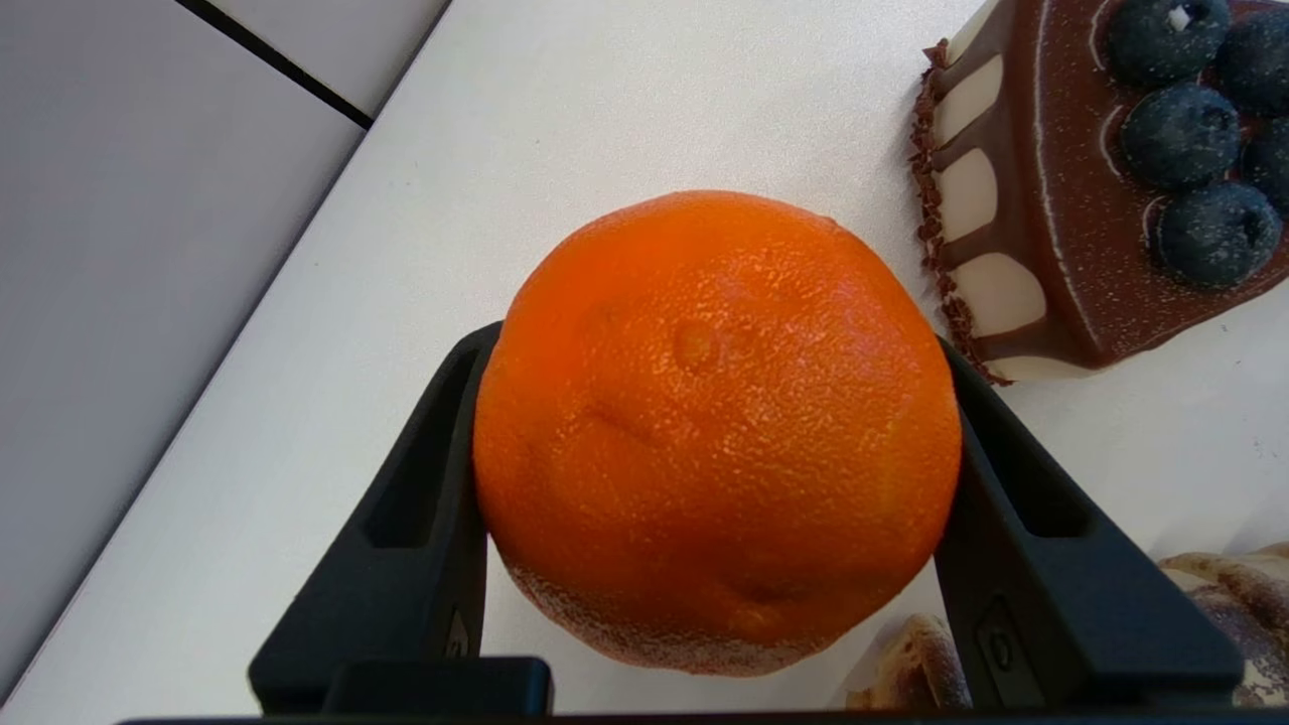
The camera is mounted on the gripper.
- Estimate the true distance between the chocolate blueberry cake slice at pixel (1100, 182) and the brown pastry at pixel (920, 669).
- Around 9.5 centimeters.
